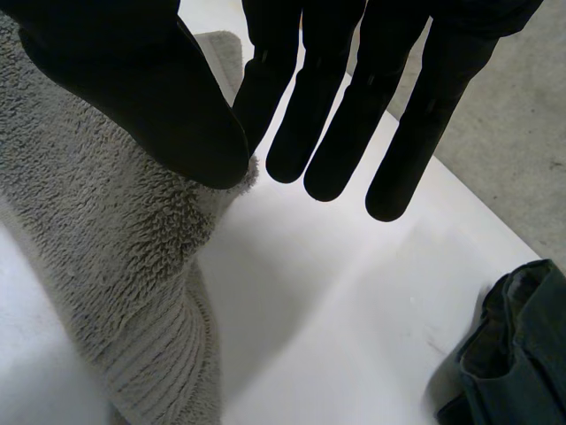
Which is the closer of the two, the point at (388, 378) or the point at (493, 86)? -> the point at (388, 378)
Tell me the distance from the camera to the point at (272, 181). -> The point at (272, 181) sits about 11.4 inches away.
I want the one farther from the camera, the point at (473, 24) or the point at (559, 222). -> The point at (559, 222) lies farther out.
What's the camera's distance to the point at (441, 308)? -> The depth is 11.7 inches.
